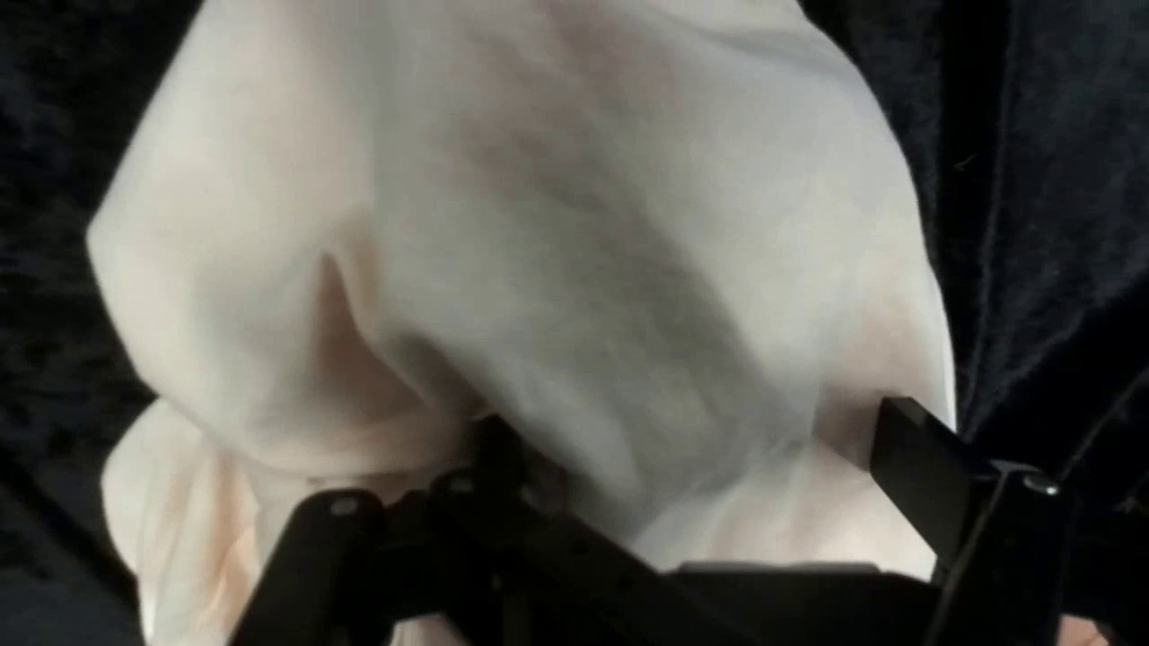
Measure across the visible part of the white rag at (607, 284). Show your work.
Physical size ~ 17.6 cm
Endpoints: (119, 332), (924, 253)
Size in pixels = sqrt((924 - 119)**2 + (332 - 253)**2) = 809 px
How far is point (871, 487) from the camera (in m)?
0.163
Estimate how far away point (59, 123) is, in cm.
14.8
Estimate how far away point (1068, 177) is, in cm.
20.4
